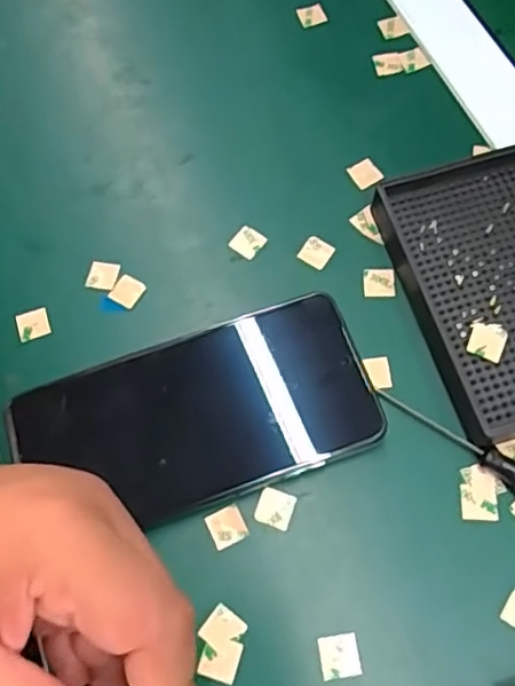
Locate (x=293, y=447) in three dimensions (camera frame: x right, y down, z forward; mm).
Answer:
(16, 45, 299)

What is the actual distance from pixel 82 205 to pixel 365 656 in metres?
0.26

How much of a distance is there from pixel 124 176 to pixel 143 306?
8.2 centimetres

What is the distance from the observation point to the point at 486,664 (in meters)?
0.28

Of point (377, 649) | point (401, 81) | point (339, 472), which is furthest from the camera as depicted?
point (401, 81)

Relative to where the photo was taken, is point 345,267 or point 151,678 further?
point 345,267

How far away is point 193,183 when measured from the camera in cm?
37.3

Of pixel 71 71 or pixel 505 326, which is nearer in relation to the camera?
pixel 505 326

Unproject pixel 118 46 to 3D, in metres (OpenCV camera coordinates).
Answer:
(-0.087, -0.186, 0.413)

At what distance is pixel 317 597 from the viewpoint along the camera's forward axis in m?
0.29

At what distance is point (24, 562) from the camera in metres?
0.18

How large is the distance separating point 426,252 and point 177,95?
0.584ft

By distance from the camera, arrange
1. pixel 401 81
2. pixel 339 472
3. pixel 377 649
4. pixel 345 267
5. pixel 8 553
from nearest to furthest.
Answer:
pixel 8 553 < pixel 377 649 < pixel 339 472 < pixel 345 267 < pixel 401 81

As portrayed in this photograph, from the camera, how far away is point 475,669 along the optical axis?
27.7cm

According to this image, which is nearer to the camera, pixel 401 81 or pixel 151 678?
pixel 151 678

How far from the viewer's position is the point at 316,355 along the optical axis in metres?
0.31

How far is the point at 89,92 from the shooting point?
396 mm

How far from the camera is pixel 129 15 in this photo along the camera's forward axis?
41.9 centimetres

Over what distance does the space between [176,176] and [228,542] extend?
0.20 meters

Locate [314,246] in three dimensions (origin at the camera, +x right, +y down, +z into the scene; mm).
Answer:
(29, -51, 350)

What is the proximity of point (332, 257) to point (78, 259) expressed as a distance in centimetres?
13.3

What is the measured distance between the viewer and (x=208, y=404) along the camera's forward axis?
306 mm

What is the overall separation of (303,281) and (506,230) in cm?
10.3
